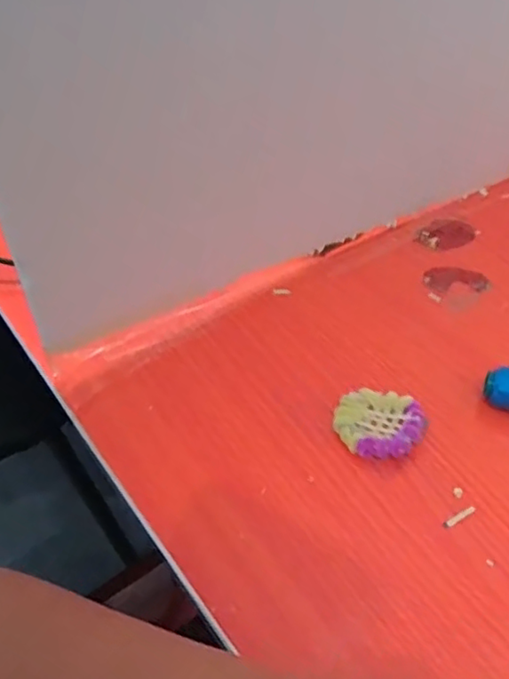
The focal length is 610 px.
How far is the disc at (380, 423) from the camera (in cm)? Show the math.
Edge pixels: (332, 423), (427, 423)
Real size ≈ 6.3 cm
Size in pixels = 427 - 332 = 95 px
Depth = focal length × real size / size in pixels = 610 × 6.3 / 95 = 40.5 cm
